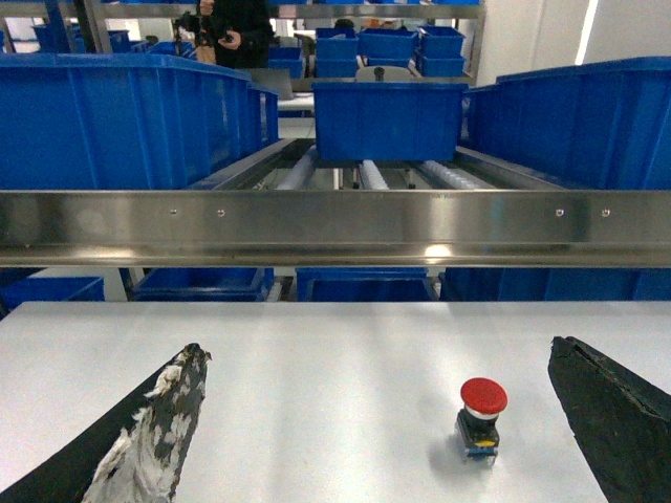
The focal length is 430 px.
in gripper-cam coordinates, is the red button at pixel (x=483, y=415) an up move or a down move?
Nudge it down.
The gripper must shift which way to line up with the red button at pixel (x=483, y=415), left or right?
Right, that's it.
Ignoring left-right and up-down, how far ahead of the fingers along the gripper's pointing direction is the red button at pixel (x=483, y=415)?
15.7 cm.
